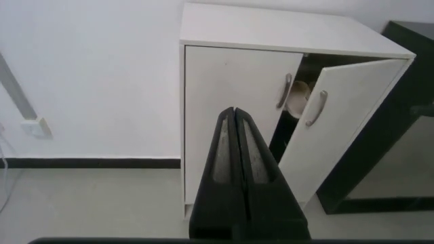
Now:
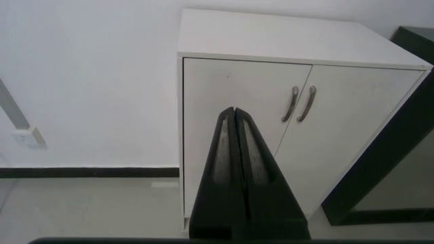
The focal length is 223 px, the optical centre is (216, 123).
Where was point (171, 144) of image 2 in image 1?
[173, 135]
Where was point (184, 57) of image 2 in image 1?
[185, 45]
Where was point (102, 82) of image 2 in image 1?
[107, 74]
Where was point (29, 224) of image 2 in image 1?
[36, 211]
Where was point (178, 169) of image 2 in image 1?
[179, 161]
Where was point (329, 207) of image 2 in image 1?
[323, 195]
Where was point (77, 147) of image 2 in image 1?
[82, 138]
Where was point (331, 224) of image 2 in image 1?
[326, 213]
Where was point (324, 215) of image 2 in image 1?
[319, 203]
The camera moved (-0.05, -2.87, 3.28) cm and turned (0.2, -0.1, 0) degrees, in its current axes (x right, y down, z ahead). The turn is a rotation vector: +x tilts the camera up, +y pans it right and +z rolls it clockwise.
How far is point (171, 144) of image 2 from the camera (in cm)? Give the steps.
Same point in image 1: (173, 135)
Lens distortion: small
With the camera's turn undone = (173, 135) rotated by (-0.2, 0.1, 0) degrees = (173, 136)
Disparity in y = 136 − 144 = -8 px, too small to triangulate
Depth by eye ≈ 81.6 cm
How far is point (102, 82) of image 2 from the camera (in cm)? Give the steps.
Same point in image 1: (107, 74)
Lens distortion: small
With the camera's turn undone = (107, 74) rotated by (-0.2, 0.1, 0) degrees = (108, 75)
Disparity in y = 75 − 82 = -7 px, too small to triangulate
Depth by eye ≈ 63.3 cm
